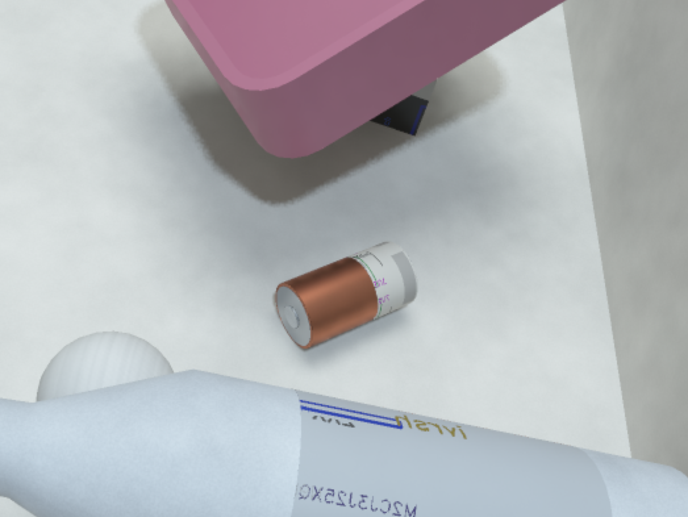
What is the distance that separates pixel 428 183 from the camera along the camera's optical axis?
0.487 meters

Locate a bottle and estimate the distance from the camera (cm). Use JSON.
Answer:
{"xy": [317, 507], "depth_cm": 26.1}

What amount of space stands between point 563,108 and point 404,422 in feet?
1.055

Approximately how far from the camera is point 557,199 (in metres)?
0.501

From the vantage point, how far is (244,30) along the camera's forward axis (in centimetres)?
41.4

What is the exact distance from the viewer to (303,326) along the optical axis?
389 millimetres

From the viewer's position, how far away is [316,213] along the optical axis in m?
0.456

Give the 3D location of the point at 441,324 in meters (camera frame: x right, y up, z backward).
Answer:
(0.049, -0.033, -0.430)

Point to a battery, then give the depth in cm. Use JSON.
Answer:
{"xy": [346, 294], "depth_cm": 39.0}

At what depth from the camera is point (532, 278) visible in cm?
46.1

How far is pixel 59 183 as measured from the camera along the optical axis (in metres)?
0.432

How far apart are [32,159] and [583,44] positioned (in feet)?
1.159

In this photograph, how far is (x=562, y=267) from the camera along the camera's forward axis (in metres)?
0.470

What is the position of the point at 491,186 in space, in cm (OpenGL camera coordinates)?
(8.4, 4.1, -49.6)
